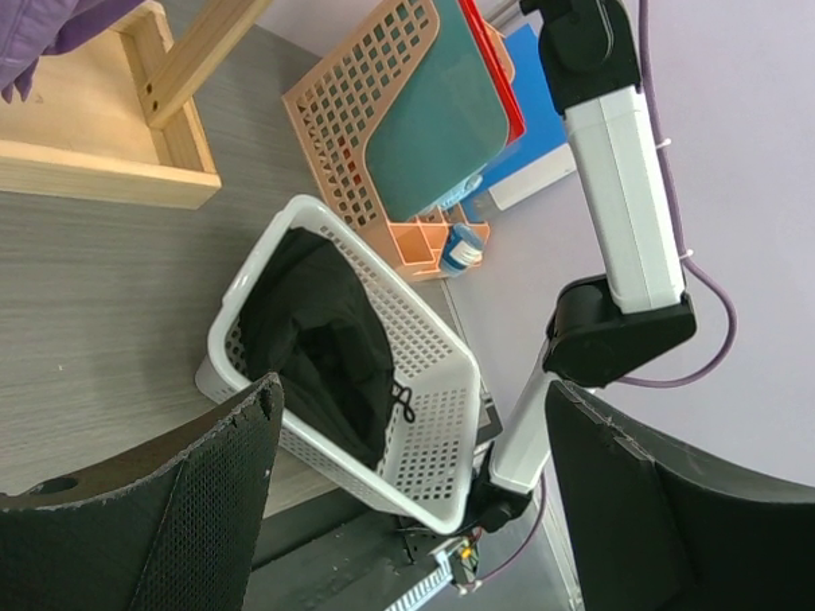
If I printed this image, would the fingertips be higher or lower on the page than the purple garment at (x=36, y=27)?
Lower.
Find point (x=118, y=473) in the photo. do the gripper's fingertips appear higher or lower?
Higher.
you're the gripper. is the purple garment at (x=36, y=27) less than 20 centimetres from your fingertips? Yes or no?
No.
